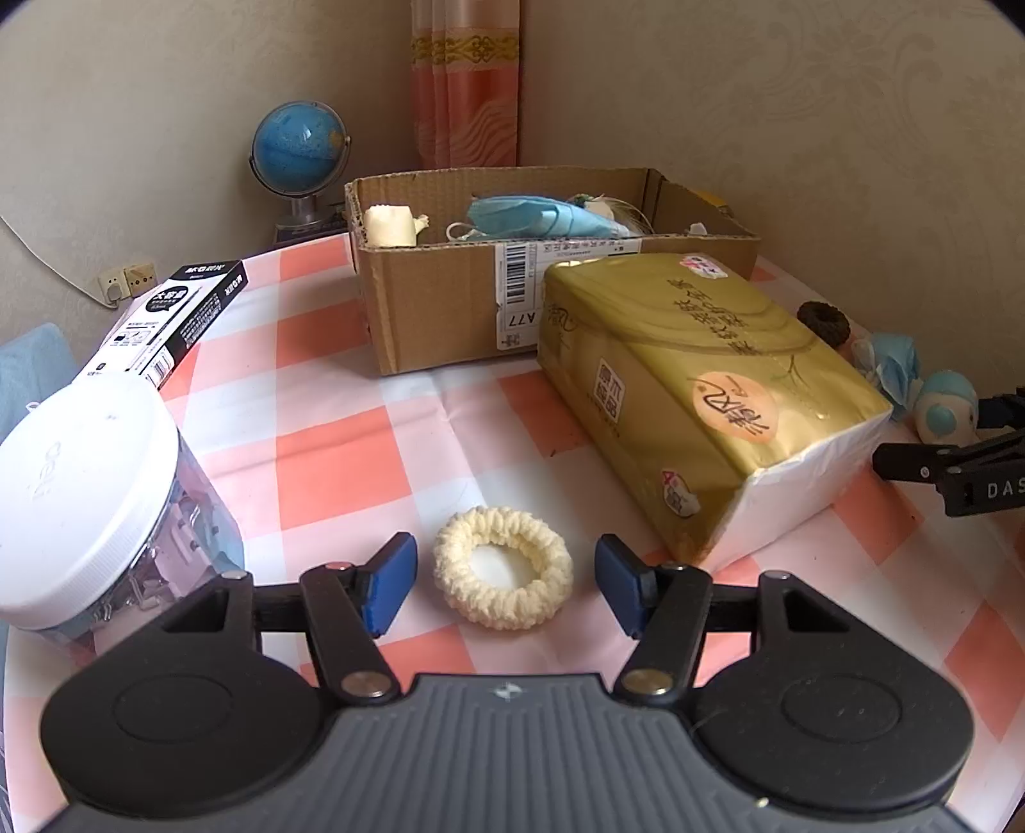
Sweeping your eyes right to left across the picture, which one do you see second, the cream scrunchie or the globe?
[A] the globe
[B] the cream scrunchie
A

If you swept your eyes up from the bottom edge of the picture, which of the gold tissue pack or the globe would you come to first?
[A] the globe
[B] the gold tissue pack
B

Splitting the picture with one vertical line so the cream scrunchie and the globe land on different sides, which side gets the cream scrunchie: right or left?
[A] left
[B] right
B

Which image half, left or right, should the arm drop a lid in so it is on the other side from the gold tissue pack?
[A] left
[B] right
A

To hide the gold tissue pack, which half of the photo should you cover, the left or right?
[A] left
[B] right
B

